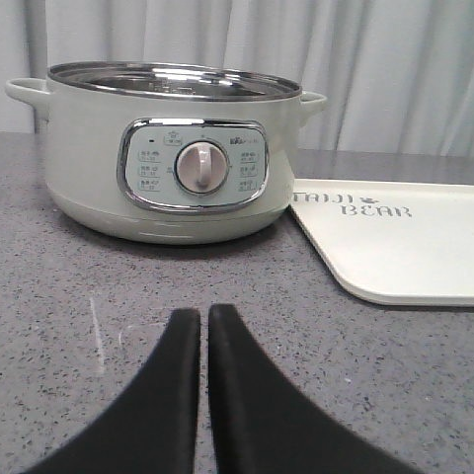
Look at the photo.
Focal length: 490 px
Which way is the tray, left or right of the gripper jaws? Reply in plain English. Answer: Right for the tray.
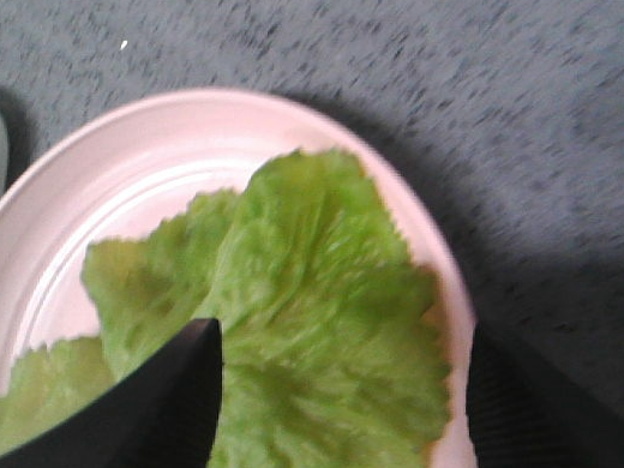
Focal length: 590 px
Which way is the pink plate, left or right of the gripper jaws? Reply in plain English. Answer: Left for the pink plate.
